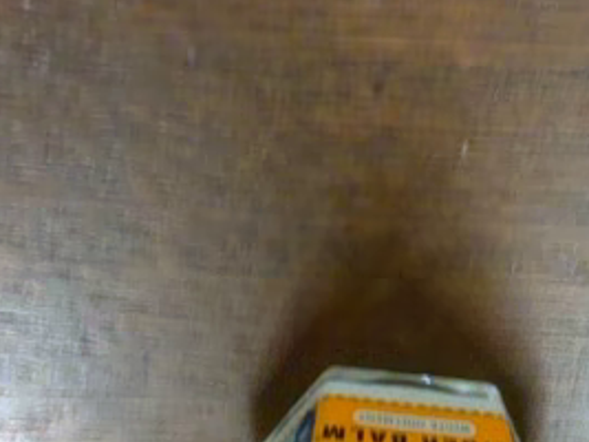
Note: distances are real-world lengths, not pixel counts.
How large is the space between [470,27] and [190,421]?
6.7 cm

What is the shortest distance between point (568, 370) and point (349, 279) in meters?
0.033

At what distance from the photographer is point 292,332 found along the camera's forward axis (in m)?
0.099

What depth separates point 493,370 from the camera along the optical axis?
96mm

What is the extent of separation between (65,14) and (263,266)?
0.038m

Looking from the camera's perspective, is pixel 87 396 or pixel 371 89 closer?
pixel 371 89

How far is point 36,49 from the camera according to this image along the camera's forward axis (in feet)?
0.298

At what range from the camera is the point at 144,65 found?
0.089 meters

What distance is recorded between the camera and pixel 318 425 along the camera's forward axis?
0.082 meters

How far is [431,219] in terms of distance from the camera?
9.0 cm

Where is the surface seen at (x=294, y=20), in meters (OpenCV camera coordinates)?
(0.000, -0.023, 0.085)

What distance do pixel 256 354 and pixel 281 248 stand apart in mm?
16

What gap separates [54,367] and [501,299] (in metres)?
0.063

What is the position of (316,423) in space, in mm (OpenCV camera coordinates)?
(3, 23, 82)

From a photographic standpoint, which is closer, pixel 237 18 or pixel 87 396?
pixel 237 18

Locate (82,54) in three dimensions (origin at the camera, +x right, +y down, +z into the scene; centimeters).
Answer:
(-2.4, -2.0, 9.0)

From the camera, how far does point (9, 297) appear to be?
4.05 inches

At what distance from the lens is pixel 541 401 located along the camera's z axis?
9.7 centimetres

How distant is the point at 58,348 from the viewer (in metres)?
0.105
